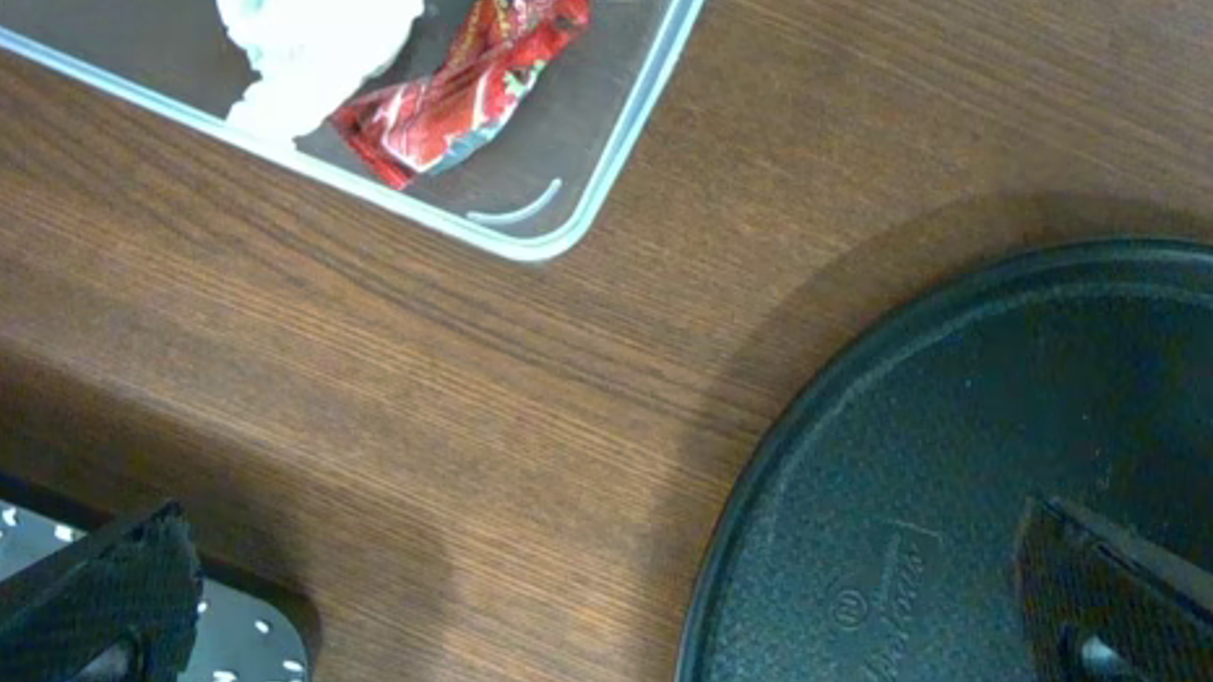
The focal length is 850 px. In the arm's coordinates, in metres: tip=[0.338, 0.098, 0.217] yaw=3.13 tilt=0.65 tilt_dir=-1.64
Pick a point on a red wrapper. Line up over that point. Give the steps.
Red wrapper: pixel (415, 126)
Where the gripper would land: (580, 450)
Offset right in the picture ≈ -0.059 m
Offset up in the picture ≈ 0.112 m
Picture right, in the arm's axes = (cos(yaw), sin(yaw)) = (cos(3.13), sin(3.13)) = (-1.000, 0.012)
Picture up, in the arm's axes = (-sin(yaw), cos(yaw)) = (-0.012, -1.000)
Move = offset right × picture right + offset up × picture up = -0.059 × (-1.000, 0.012) + 0.112 × (-0.012, -1.000) = (0.058, -0.113) m
Goal = tip + move = (0.338, 0.098) + (0.058, -0.113) = (0.396, -0.015) m
Length of the move = √(0.058² + (-0.113)²) = 0.127 m
Lined up to begin with (within 0.02 m)? 0.127 ≥ 0.02, so no
